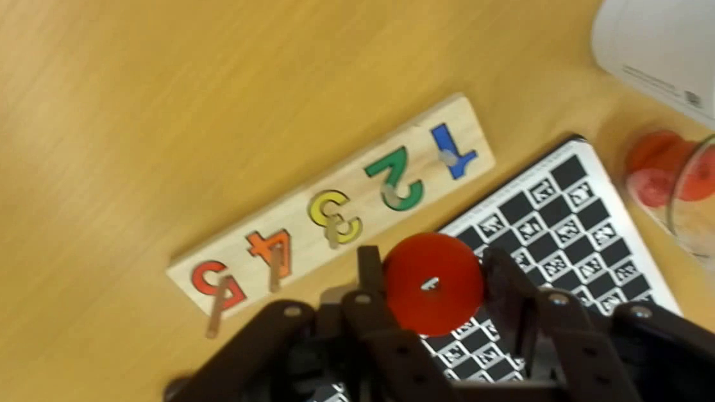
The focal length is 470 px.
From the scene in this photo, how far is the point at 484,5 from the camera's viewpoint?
0.267 m

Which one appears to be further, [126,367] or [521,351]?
[126,367]

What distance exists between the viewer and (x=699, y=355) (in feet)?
0.338

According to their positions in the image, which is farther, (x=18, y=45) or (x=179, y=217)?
(x=179, y=217)

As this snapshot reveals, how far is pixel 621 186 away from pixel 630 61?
11.3cm

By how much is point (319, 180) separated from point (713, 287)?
0.345 meters

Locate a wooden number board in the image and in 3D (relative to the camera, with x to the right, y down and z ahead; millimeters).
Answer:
[356, 193], at (-1, -5, 293)

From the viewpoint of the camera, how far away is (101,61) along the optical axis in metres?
0.249

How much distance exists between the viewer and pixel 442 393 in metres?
0.083

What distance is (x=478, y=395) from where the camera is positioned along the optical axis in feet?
0.304

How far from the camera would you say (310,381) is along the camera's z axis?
0.117 m

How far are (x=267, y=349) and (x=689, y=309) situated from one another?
0.426 metres

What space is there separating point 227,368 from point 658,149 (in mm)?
317

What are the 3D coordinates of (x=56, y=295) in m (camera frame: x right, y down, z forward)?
(-0.200, 0.063, 0.307)

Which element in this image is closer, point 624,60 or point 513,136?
point 624,60

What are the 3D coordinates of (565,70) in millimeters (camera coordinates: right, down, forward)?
(126, -79, 291)

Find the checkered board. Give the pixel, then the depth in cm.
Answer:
(567, 226), 33.2 cm

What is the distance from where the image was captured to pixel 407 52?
0.272 meters

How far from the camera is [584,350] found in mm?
98
